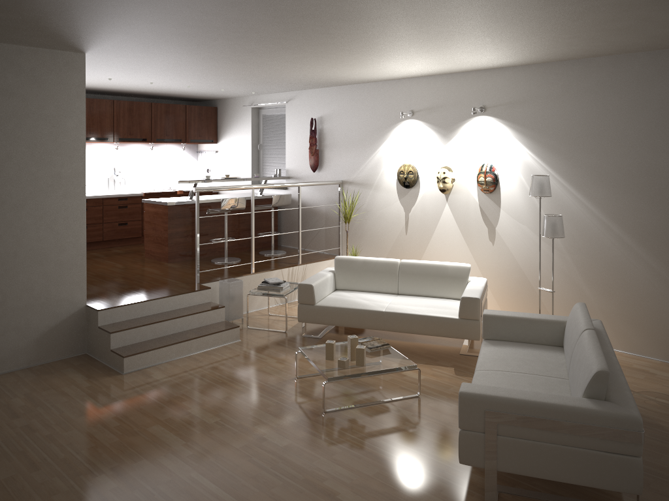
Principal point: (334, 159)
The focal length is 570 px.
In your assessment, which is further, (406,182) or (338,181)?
(338,181)

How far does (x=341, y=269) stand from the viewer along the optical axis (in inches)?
244

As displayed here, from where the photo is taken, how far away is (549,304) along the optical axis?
5853mm

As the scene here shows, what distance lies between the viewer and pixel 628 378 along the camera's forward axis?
476 cm

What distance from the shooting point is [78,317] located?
5.30 m

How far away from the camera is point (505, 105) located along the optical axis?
6.18 meters

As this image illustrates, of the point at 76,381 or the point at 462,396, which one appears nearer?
the point at 462,396

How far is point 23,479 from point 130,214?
226 inches

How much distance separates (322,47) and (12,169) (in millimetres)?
2857

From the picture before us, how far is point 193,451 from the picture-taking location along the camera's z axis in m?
3.58

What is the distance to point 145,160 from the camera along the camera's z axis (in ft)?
31.6

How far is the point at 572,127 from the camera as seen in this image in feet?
18.6

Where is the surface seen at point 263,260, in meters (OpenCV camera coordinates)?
(-0.94, 1.34, 7.56)

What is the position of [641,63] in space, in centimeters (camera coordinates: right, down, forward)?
(281, -88, 524)

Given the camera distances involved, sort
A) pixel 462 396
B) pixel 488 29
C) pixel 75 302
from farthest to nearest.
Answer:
pixel 75 302, pixel 488 29, pixel 462 396

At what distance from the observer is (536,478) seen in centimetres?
329

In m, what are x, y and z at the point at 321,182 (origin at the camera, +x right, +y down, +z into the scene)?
(-0.17, 0.31, 7.58)

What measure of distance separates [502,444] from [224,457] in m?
1.67

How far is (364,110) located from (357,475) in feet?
16.2

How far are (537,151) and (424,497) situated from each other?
149 inches

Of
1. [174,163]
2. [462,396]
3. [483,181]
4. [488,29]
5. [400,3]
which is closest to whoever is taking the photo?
[462,396]

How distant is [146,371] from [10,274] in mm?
1424

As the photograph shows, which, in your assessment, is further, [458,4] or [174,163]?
[174,163]
